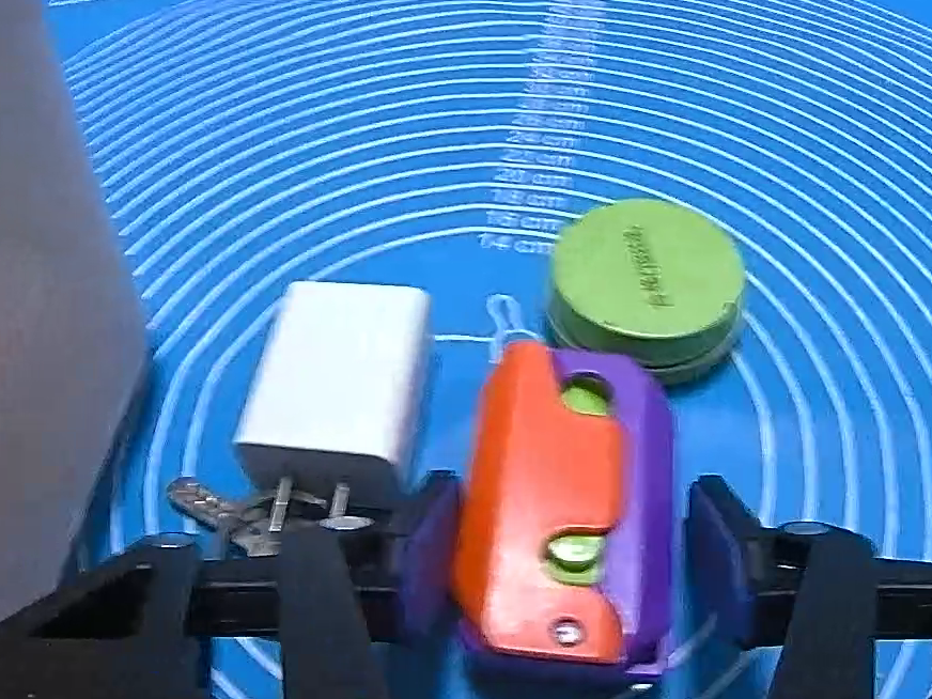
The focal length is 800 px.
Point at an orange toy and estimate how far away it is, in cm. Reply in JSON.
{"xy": [563, 512], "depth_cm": 12.7}
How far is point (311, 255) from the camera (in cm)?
22.2
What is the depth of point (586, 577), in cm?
12.1
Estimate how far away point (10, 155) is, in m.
0.112
